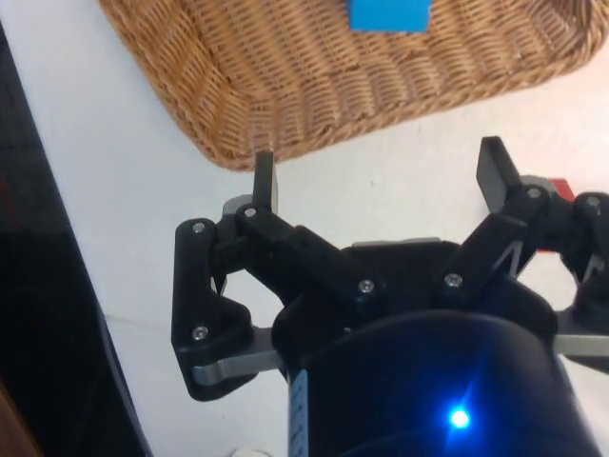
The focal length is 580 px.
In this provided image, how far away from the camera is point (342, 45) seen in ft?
1.418

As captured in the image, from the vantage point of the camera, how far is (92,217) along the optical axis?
572mm

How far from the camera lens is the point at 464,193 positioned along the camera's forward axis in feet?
1.776

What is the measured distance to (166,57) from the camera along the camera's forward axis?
40.2cm

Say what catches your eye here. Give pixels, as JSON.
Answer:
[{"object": "blue cube", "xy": [389, 14]}]

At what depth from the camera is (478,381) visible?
0.348ft

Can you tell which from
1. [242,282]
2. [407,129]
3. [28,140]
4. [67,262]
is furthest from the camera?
[67,262]

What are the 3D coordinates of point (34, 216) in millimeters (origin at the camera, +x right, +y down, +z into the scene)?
(-750, -61, 1611)

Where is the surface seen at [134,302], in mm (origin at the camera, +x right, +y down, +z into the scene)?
(-195, 72, 658)

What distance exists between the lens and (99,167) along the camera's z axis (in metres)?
0.531

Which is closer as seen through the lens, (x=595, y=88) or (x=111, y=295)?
(x=595, y=88)

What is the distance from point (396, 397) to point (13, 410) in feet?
3.151

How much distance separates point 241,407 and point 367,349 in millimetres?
730

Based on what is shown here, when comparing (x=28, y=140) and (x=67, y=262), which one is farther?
(x=67, y=262)

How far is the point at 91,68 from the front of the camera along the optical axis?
1.523 ft

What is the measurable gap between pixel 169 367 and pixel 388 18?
1.766 feet

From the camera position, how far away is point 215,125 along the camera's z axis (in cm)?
44.6

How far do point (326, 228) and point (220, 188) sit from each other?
0.113 m
